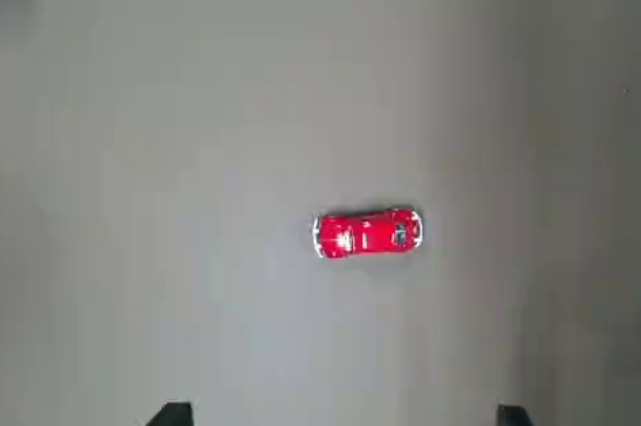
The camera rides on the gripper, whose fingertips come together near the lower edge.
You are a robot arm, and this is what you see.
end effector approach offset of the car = 40.3 cm.
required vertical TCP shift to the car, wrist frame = Up 0.8 cm.
